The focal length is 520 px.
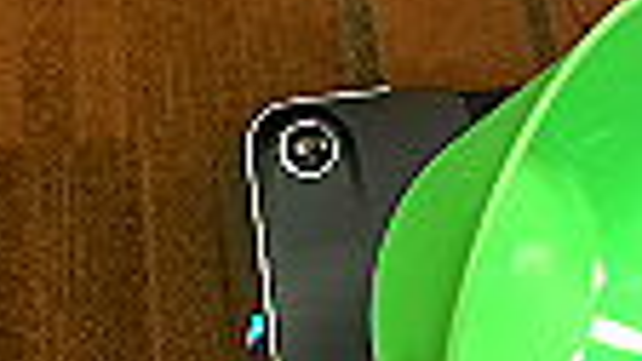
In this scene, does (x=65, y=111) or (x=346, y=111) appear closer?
(x=346, y=111)

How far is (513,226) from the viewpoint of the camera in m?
0.177

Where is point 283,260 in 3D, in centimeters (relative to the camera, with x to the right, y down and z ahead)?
(-3.3, 7.0, 45.7)

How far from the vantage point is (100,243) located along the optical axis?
700mm

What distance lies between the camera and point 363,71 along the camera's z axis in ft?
2.737

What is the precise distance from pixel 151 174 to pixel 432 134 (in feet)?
1.340

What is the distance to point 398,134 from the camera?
51.4cm

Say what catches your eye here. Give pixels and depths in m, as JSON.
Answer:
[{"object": "green bowl", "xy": [610, 220], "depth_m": 0.190}, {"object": "brown wood floor", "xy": [48, 197], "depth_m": 0.699}]

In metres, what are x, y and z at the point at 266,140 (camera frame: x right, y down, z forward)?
(-0.050, -0.037, 0.482)

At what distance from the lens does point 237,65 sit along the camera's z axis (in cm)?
78.8

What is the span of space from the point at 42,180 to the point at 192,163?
0.197 m

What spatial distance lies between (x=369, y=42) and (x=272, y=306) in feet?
1.752

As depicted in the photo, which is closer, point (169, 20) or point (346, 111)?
point (346, 111)

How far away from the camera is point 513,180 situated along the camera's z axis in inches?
6.95

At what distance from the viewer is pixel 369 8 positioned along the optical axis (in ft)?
2.815

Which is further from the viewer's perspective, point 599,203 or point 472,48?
point 472,48

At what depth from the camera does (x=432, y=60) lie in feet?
2.840

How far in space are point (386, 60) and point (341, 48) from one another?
0.078 meters
